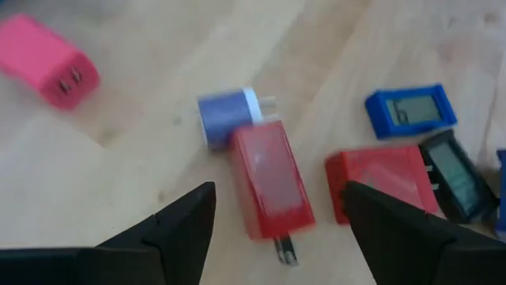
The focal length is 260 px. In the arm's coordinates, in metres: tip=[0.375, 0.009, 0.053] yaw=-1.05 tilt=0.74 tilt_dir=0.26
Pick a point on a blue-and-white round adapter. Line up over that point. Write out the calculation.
Blue-and-white round adapter: at (225, 119)
Where the gripper would land: (272, 193)
Gap right in the picture ≈ -0.022 m
Gap up in the picture ≈ 0.042 m
Picture right, in the arm's axes = (cos(yaw), sin(yaw)) = (cos(-1.05), sin(-1.05)) = (0.498, -0.867)
Picture up, in the arm's axes = (-sin(yaw), cos(yaw)) = (0.867, 0.498)
Move = gap right × picture right + gap up × picture up = -0.022 × (0.498, -0.867) + 0.042 × (0.867, 0.498) = (0.025, 0.040) m
Target = tip + move = (0.375, 0.009) + (0.025, 0.040) = (0.400, 0.049) m
Distance to move = √(0.025² + 0.040²) = 0.047 m
Lined up already (within 0.02 m)? 0.047 ≥ 0.02, so no
